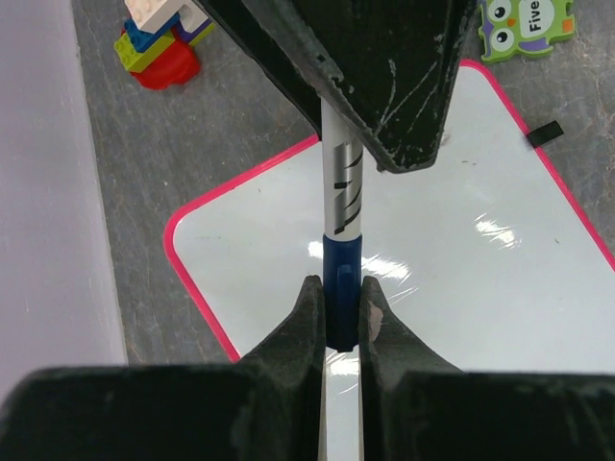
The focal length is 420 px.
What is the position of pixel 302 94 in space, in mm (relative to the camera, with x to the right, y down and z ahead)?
(-1, -33, 103)

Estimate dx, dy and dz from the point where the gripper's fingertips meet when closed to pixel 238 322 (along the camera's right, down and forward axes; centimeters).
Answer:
(-5.6, 3.9, 12.0)

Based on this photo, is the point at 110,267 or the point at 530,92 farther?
the point at 110,267

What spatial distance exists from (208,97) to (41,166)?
0.824 feet

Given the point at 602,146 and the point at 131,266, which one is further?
the point at 131,266

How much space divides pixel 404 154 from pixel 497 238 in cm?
24.4

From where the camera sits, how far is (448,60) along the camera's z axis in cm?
7.8

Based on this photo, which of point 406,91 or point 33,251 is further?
point 33,251

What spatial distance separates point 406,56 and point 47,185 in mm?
614

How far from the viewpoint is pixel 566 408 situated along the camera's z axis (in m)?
0.03

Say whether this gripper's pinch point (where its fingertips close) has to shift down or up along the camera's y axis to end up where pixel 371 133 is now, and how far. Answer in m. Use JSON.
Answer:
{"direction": "up", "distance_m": 0.038}

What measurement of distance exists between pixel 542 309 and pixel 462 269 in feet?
0.23

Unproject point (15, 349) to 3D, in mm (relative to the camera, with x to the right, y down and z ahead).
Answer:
(-361, 148, 553)

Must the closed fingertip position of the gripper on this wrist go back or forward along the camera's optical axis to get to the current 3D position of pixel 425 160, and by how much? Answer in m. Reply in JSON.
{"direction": "back", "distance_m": 0.059}

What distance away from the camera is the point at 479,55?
13.41 inches

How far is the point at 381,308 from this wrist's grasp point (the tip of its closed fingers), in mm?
41

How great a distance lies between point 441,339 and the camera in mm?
278

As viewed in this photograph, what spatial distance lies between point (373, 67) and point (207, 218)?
0.22 m

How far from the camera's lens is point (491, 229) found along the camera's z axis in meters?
0.30

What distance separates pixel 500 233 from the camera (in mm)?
297

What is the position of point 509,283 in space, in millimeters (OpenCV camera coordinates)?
(149, 39, 291)

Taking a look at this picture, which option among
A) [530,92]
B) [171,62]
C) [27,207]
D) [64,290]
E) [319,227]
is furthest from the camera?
[64,290]

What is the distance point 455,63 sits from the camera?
0.08 metres

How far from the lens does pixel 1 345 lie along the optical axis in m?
0.54

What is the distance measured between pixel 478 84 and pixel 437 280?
6.26 inches

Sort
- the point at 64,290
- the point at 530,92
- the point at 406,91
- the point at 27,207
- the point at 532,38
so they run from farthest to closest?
1. the point at 64,290
2. the point at 27,207
3. the point at 530,92
4. the point at 532,38
5. the point at 406,91

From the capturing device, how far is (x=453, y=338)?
0.28 metres
